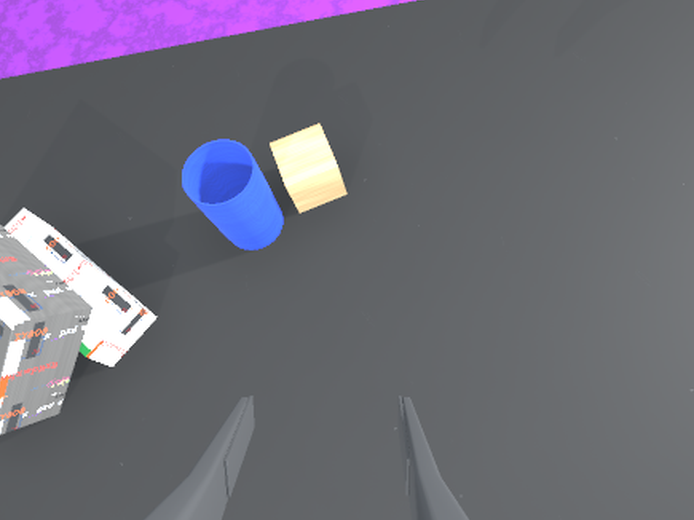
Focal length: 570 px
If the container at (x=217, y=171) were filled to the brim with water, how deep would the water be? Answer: 2.2 inches
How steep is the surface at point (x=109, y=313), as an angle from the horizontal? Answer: 0°
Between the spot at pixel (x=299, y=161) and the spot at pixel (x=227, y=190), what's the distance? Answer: 2.1 inches
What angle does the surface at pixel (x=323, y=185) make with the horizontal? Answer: 90°
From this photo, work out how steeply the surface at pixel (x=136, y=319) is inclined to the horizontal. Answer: 90°
